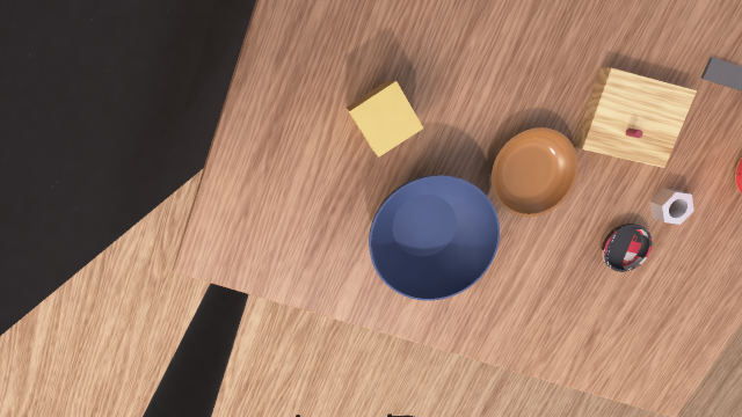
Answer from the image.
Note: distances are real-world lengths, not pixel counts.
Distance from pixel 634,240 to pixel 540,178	5.3 in
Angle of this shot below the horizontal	71°
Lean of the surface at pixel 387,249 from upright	46°
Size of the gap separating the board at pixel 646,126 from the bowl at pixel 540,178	0.3 in
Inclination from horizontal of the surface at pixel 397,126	0°
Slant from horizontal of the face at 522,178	0°
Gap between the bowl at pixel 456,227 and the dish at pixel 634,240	5.3 in
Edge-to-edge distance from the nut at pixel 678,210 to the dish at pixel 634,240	0.6 in
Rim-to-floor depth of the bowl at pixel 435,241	1.5 in
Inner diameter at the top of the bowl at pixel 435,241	4.5 in
